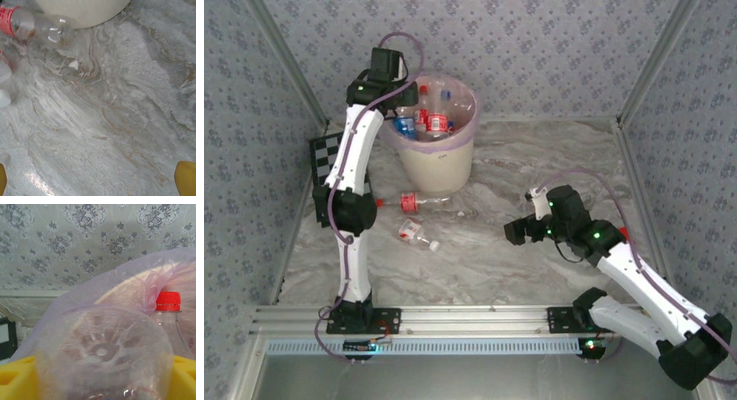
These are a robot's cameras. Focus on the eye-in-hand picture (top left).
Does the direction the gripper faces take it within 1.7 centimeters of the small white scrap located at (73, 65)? no
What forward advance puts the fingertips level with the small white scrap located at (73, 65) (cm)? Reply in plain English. The small white scrap located at (73, 65) lies ahead of the gripper tips, along the gripper axis, by 26.3 centimeters.
